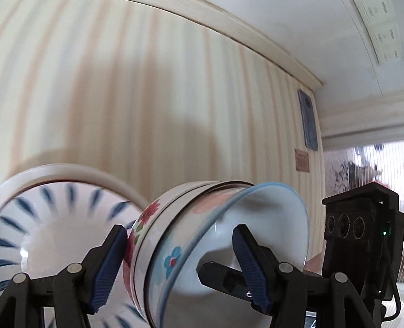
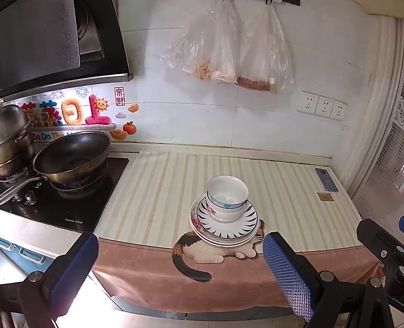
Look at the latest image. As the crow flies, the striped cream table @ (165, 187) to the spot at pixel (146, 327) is 33.6 inches.
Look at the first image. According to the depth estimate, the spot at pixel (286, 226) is 5.1 inches from the camera.
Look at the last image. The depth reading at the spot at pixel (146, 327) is 32.7 inches.
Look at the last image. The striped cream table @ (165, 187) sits 27.8 inches from the camera.
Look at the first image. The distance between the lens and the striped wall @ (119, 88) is 8.3 inches.
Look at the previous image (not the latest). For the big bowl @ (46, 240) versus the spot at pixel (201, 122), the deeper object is the spot at pixel (201, 122).
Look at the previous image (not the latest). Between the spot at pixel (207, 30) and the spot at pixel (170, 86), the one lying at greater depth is the spot at pixel (207, 30).
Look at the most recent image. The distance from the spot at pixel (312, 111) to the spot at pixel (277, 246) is 33.0 inches.
